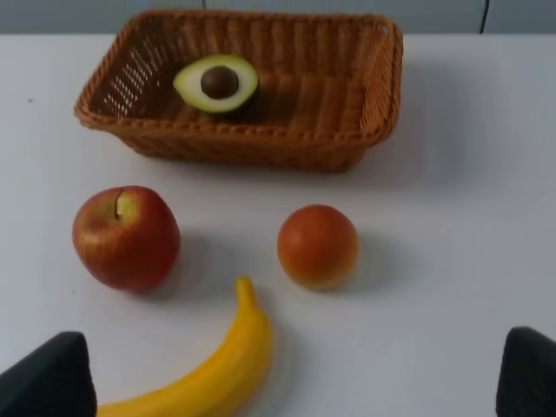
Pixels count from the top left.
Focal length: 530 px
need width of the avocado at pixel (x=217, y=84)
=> approx. 0.090 m
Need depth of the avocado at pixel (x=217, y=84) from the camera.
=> approx. 0.539 m
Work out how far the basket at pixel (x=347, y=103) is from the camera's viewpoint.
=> approx. 0.567 m
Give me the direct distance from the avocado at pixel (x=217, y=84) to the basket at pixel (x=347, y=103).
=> approx. 0.139 m
